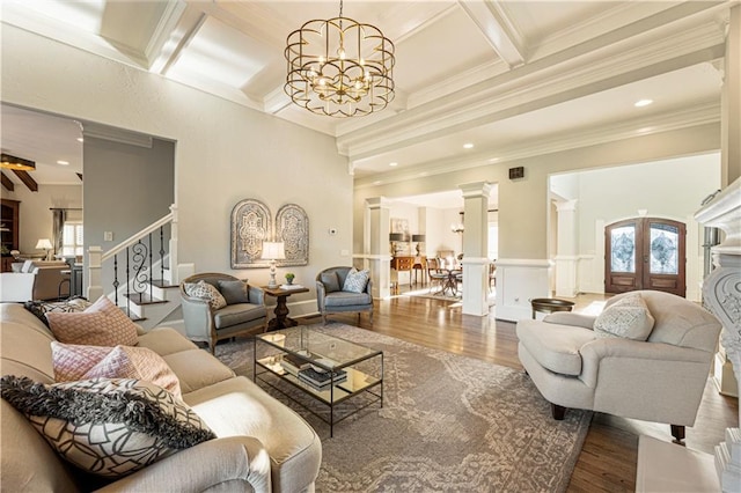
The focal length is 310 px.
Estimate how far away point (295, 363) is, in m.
2.637
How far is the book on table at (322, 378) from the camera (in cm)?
233.8
